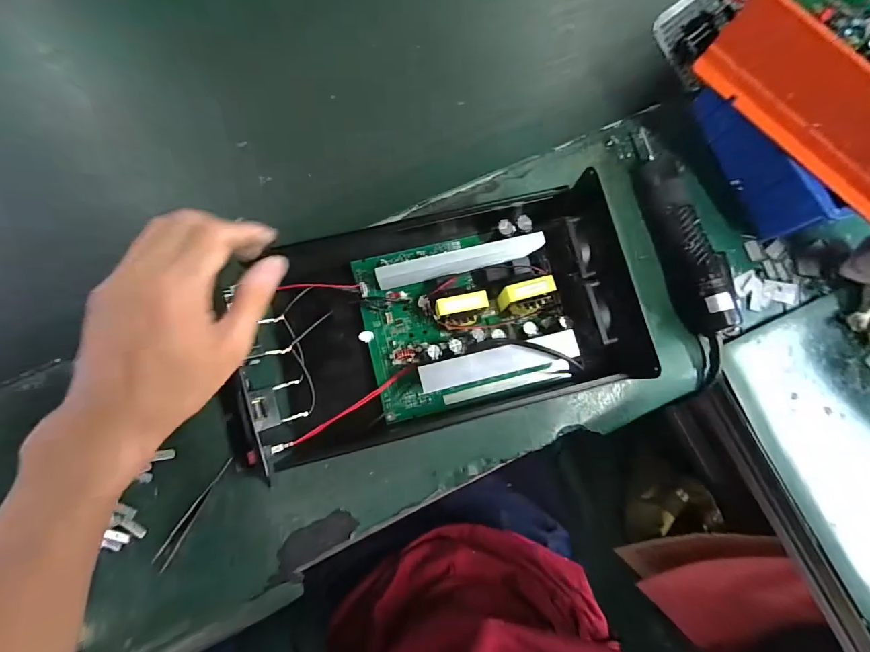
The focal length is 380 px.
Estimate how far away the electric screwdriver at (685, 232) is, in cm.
40.8
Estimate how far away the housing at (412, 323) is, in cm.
34.4
